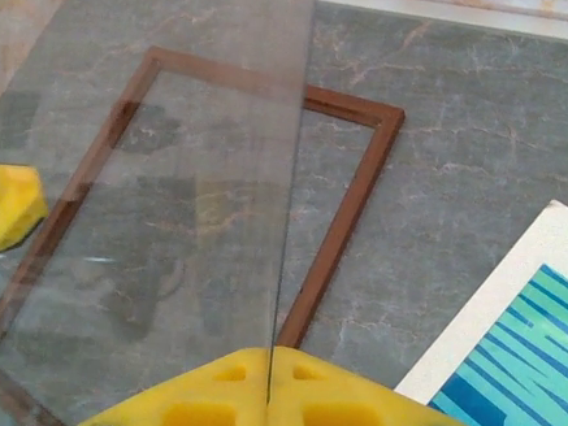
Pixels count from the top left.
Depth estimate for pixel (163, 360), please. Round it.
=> 18 inches
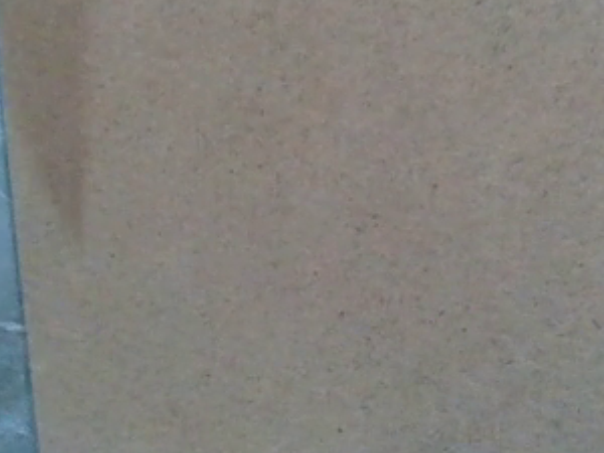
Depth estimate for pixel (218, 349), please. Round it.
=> 4 inches
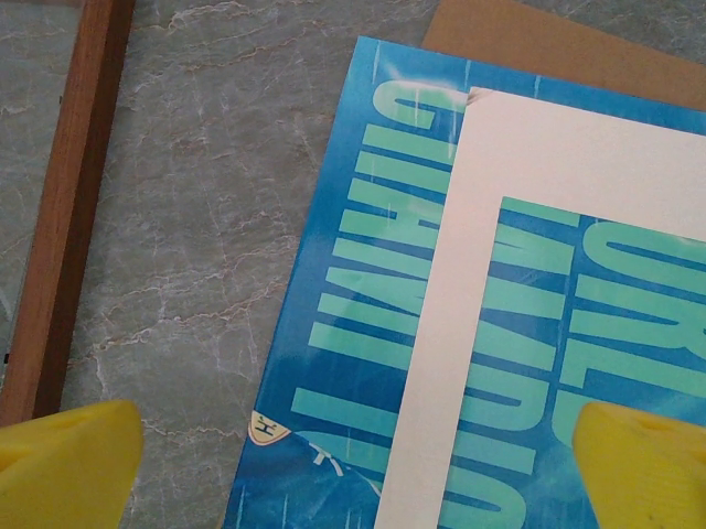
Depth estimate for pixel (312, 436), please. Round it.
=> 7 inches
